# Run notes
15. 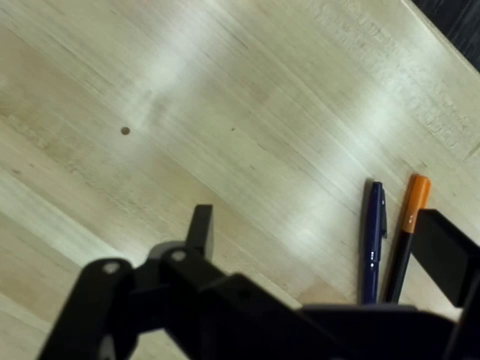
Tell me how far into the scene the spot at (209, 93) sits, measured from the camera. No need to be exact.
243 mm
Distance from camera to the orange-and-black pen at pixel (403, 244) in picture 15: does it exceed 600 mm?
no
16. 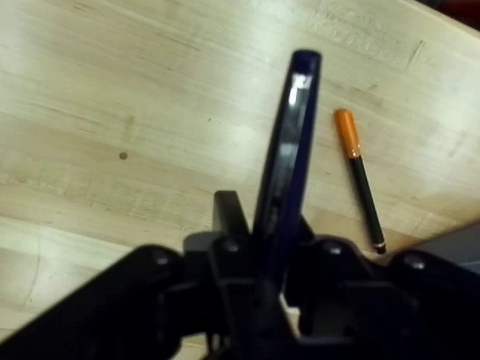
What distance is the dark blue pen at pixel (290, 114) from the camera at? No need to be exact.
127 mm
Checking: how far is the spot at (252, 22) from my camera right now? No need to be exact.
359 mm
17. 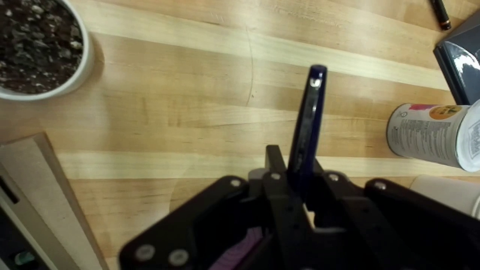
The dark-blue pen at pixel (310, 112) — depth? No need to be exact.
130 mm
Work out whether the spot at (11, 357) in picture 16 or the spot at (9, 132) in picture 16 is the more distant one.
the spot at (9, 132) in picture 16
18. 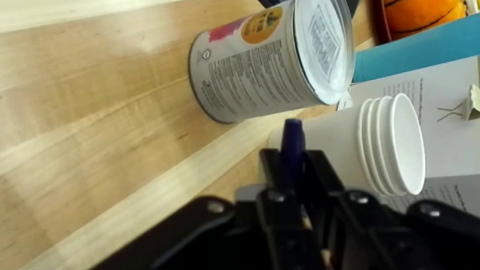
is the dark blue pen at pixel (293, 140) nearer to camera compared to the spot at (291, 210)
no
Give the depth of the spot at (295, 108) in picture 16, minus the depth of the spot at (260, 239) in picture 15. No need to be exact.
-140 mm
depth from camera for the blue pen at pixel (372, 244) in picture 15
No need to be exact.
264 mm
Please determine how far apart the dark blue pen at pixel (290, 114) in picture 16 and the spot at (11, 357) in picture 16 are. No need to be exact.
85 mm
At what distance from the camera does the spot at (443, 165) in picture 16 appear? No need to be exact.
461 mm
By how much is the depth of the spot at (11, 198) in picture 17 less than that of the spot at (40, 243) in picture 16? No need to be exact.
143 mm
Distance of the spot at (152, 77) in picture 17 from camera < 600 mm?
yes
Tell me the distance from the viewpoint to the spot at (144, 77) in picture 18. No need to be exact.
267 mm
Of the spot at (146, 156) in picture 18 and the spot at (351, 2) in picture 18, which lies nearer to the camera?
the spot at (146, 156) in picture 18
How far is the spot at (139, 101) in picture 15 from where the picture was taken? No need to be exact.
242 mm
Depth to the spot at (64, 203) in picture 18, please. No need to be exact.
212 mm
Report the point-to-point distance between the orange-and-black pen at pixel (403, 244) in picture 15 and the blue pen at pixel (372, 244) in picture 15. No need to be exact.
24 mm
